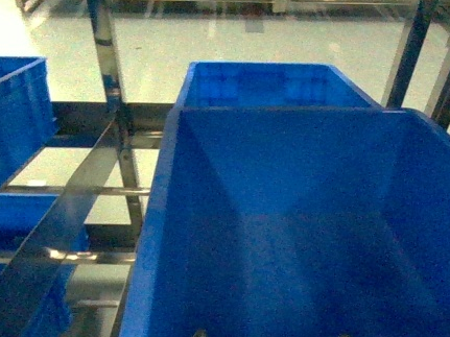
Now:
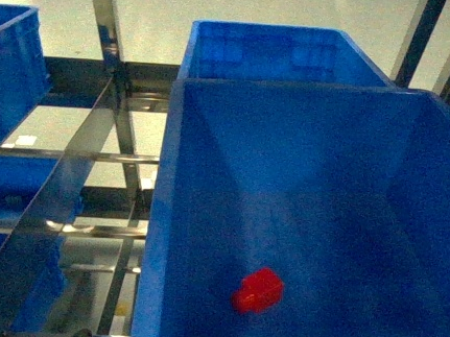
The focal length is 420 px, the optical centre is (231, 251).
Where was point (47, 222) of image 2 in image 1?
[49, 252]
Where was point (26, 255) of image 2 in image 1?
[29, 279]
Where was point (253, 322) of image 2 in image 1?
[251, 335]
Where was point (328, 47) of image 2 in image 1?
[319, 80]
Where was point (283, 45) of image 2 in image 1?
[276, 80]
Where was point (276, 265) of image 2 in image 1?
[273, 281]
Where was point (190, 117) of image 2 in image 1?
[185, 143]
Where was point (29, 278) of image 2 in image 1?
[32, 301]
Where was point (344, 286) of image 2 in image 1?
[342, 298]
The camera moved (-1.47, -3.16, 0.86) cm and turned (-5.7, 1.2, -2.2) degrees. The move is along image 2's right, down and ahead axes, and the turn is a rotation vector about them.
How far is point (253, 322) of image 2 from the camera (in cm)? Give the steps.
Same point in image 1: (251, 335)
Lens distortion: small
Without the rotation = (251, 335) rotated by (5.7, -1.2, 2.2) degrees = (240, 293)
Shift in y = 293 - 322 = -29 px
Pixels from centre = 293 - 251 = 42 px
Depth = (focal length * move down - pixels from centre * move ahead) / shift = (420 * (-3.16) - 42 * 0.86) / (-29) = (-1327.2 - 36.12) / (-29) = -1363.32 / (-29) = 47.0 cm
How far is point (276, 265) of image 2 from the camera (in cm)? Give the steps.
Same point in image 1: (273, 281)
Lens distortion: small
Without the rotation = (273, 281) rotated by (5.7, -1.2, 2.2) degrees = (264, 241)
Shift in y = 241 - 265 = -24 px
Pixels from centre = 241 - 251 = -10 px
Depth = (focal length * move down - pixels from centre * move ahead) / shift = (420 * (-3.16) - (-10) * 0.86) / (-24) = (-1327.2 - (-8.6)) / (-24) = -1318.6 / (-24) = 54.9 cm
